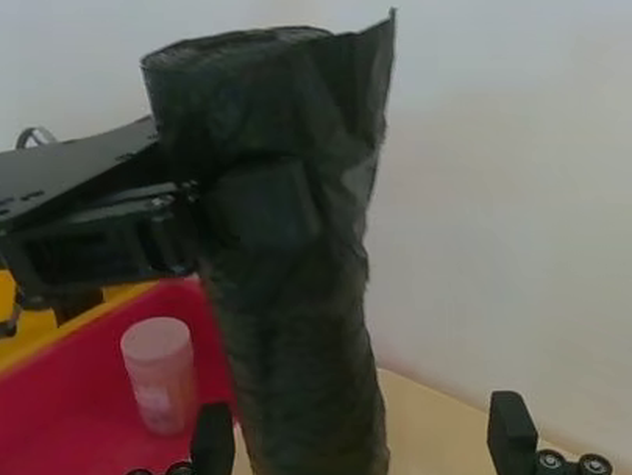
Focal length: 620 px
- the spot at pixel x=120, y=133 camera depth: 0.196 m
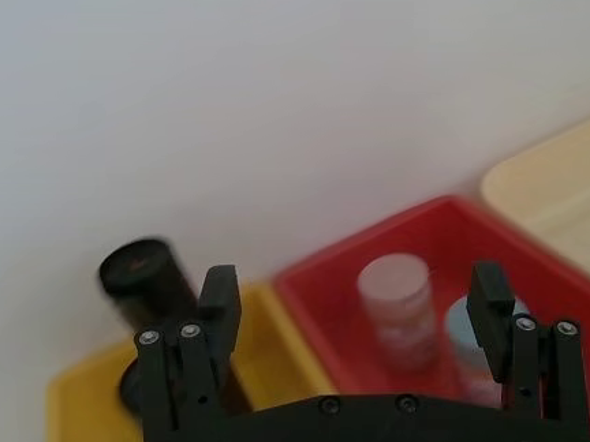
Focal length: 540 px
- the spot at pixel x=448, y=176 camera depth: 0.479 m
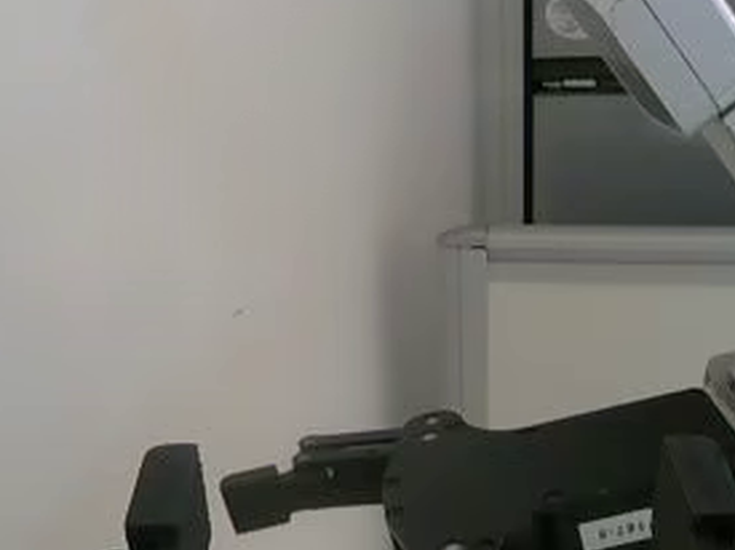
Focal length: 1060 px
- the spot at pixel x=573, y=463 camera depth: 0.268 m
